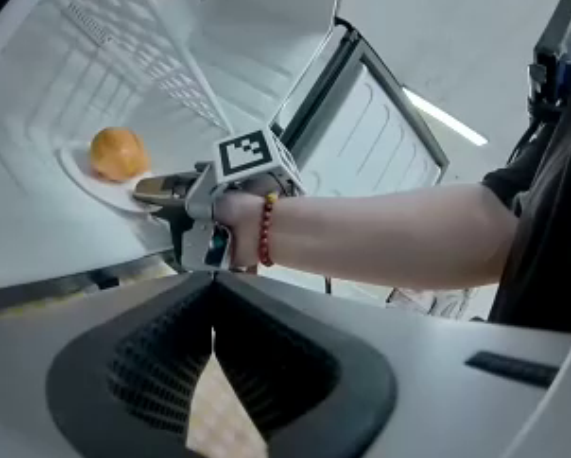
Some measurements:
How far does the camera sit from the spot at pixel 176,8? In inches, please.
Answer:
12.5 inches
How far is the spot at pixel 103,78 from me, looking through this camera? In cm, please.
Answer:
29.5 centimetres
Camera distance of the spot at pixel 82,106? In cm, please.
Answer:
29.6 centimetres
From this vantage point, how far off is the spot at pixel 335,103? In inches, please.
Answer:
16.6 inches
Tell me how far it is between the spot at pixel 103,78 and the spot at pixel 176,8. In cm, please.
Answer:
16.2 centimetres
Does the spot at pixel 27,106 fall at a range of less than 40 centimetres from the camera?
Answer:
yes
